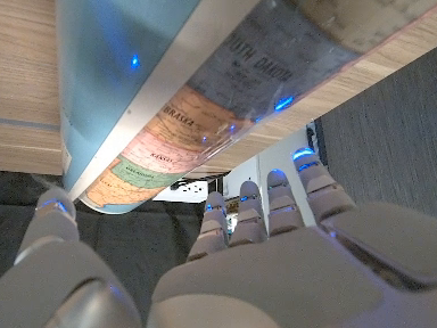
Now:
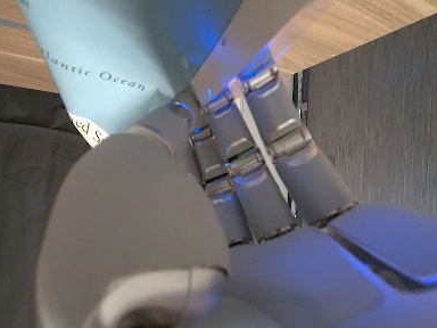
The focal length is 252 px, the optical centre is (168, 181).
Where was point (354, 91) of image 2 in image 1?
[373, 149]
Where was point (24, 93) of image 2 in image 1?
[43, 179]
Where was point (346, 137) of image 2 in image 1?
[376, 195]
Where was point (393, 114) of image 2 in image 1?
[422, 168]
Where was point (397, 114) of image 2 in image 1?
[427, 167]
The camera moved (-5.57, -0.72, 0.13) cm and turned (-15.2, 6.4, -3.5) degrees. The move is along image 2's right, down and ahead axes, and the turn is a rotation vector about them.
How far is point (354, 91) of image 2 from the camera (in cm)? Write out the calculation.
Match in image 1: (373, 149)
Lens distortion: small, but non-square pixels can throw off triangulation
Depth by eye: about 141.0 cm
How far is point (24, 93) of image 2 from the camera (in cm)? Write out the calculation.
Match in image 1: (43, 179)
Lens distortion: small, but non-square pixels can throw off triangulation
Depth by eye: about 62.4 cm
